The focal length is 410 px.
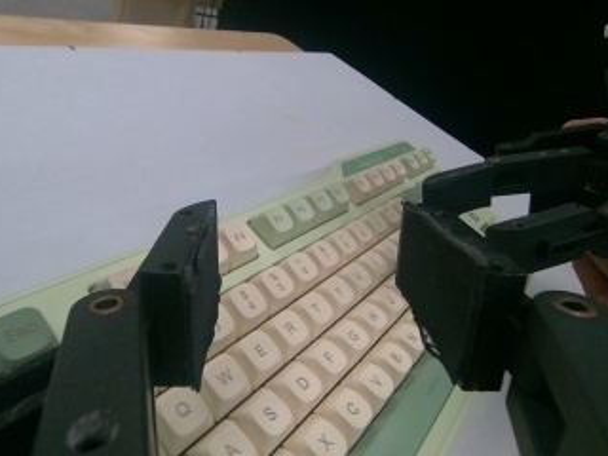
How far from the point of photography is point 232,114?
35.3cm

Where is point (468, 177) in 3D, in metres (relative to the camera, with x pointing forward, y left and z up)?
(0.220, -0.084, 0.026)

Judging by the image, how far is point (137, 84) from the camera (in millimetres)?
324

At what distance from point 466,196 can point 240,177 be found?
147 mm

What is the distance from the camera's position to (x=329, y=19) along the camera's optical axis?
1.139 metres

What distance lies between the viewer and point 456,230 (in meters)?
0.086

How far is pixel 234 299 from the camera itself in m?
0.162

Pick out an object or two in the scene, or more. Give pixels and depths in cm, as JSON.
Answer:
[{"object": "letter keys", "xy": [312, 333], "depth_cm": 17.6}]

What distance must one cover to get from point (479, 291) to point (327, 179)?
0.691 feet

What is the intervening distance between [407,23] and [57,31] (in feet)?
2.638

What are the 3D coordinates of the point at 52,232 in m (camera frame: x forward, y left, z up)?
(0.189, 0.121, -0.002)

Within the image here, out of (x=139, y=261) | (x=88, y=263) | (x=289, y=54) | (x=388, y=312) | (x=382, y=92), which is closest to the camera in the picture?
(x=139, y=261)

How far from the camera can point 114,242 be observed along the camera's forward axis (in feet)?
0.660

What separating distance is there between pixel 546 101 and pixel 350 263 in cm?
74.4

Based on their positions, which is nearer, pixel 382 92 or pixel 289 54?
pixel 289 54

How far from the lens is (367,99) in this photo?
1.755 ft

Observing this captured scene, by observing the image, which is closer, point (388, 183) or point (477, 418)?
point (477, 418)

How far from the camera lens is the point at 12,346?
11.0 cm
